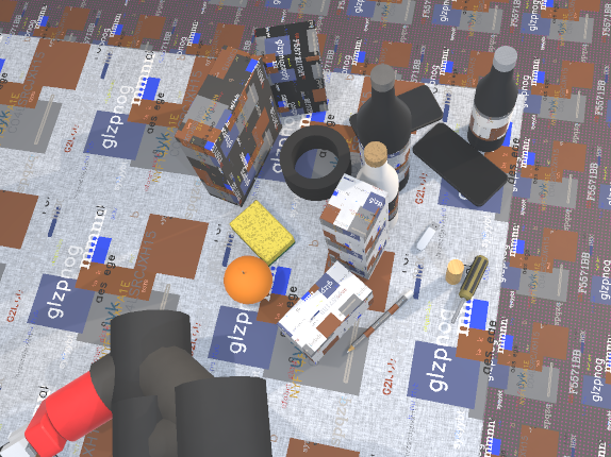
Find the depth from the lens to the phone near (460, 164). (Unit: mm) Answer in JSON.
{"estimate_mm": 1182}
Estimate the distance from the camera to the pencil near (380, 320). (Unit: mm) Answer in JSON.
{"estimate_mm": 1108}
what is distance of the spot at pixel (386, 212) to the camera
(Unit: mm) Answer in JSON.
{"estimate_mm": 1033}
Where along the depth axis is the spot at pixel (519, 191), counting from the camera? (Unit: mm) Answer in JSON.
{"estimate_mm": 2135}
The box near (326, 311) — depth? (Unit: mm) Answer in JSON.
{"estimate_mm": 1061}
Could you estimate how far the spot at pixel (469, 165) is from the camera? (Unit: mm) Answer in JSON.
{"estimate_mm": 1179}
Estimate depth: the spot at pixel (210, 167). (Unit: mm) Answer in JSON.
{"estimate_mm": 1085}
